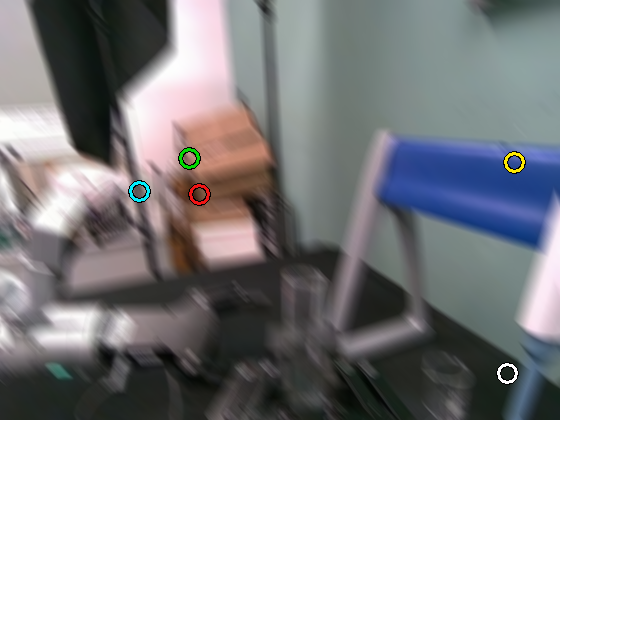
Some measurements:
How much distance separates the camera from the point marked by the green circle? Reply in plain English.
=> About 1843 mm from the camera.
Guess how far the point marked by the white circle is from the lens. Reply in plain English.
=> Maybe 400 mm.
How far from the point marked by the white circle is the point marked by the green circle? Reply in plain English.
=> About 1705 mm, straight-line.
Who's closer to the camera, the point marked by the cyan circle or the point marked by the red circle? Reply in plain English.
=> the point marked by the cyan circle
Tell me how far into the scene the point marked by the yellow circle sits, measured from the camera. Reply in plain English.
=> 252 mm.
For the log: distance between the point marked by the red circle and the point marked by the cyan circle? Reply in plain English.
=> My estimate is 742 mm.
